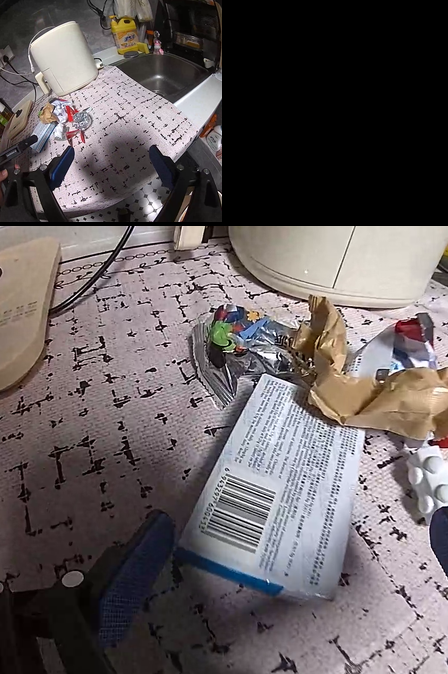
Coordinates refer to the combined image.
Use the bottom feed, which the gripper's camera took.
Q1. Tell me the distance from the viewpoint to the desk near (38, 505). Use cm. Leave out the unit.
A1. 14.7

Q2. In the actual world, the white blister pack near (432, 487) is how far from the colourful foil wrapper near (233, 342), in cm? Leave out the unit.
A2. 13.7

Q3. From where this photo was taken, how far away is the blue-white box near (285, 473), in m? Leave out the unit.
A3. 0.138

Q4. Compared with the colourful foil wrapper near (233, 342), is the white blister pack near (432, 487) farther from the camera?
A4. No.

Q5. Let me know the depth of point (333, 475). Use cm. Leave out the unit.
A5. 14.0

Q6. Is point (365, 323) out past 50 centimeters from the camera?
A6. No.

